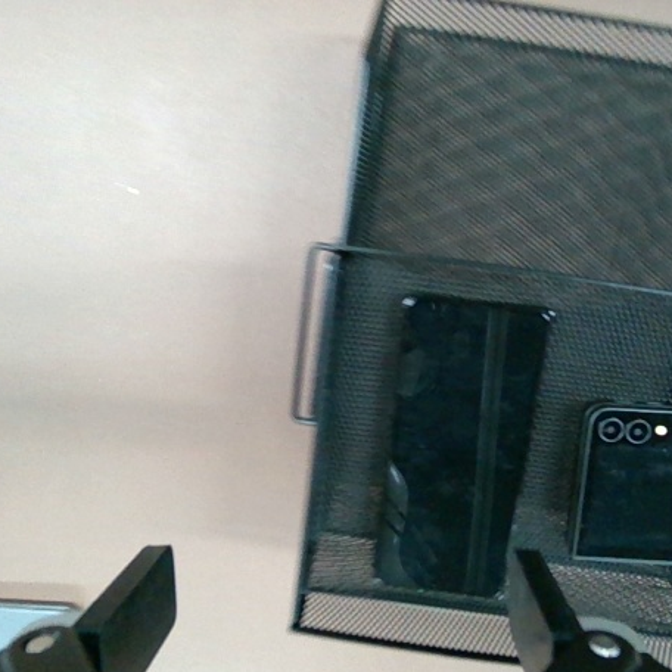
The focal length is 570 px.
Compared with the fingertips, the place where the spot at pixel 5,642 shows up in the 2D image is lower.
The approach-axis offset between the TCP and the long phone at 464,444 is 11.8 centimetres.
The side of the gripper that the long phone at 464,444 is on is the right.
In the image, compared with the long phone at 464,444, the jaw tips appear lower.
